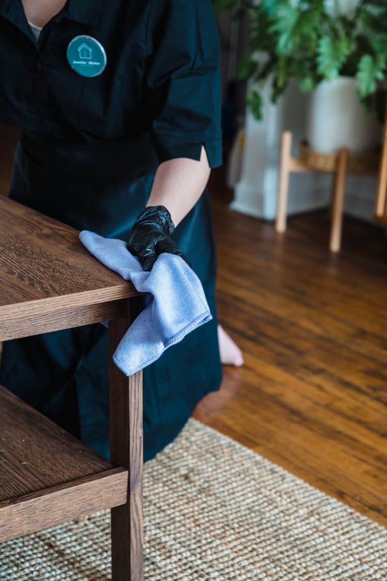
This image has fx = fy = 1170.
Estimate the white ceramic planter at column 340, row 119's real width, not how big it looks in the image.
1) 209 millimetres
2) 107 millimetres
1

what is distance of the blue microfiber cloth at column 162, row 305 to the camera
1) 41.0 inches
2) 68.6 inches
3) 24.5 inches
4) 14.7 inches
2

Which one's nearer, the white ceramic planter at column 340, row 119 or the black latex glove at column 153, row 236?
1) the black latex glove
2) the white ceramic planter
1

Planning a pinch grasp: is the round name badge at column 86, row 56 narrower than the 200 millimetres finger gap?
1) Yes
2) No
1

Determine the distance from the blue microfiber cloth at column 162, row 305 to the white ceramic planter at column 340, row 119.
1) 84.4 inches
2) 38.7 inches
1

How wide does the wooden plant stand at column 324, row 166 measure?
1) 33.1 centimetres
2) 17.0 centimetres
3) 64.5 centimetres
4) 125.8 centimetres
1

